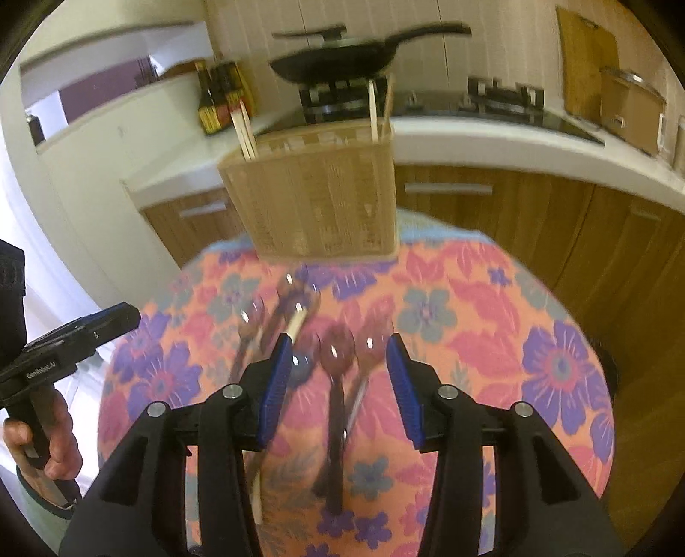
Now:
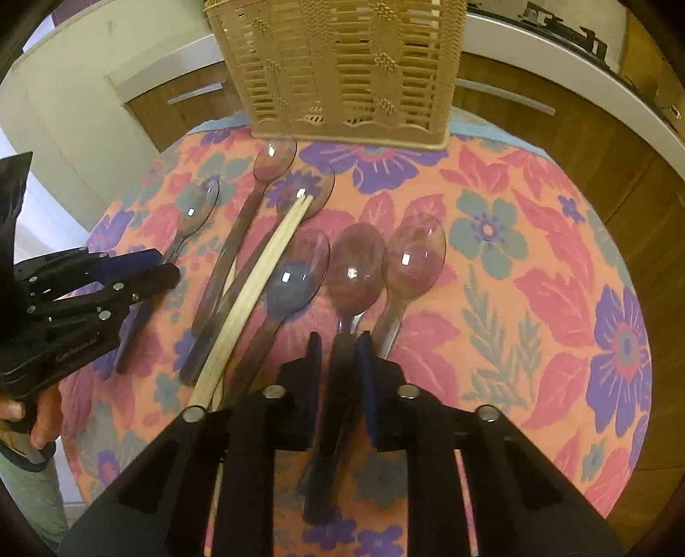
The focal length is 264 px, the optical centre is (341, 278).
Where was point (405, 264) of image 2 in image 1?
[369, 346]
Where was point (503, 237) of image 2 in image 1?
[438, 315]
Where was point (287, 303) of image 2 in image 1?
[296, 378]
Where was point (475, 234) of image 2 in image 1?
[416, 318]
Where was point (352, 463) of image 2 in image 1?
[346, 470]
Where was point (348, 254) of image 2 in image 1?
[331, 342]
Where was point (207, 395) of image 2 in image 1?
hidden
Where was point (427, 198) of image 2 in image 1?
[383, 298]
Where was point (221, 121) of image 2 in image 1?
[231, 242]
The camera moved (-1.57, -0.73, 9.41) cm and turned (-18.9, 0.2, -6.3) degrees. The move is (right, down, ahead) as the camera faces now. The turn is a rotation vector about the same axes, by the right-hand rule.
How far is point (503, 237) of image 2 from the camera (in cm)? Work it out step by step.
Match in image 1: (438, 315)
Lens distortion: too large to triangulate
Depth by eye ≈ 15.2 cm
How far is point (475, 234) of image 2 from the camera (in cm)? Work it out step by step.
Match in image 1: (416, 318)
Lens distortion: too large to triangulate
Depth by eye ≈ 15.5 cm
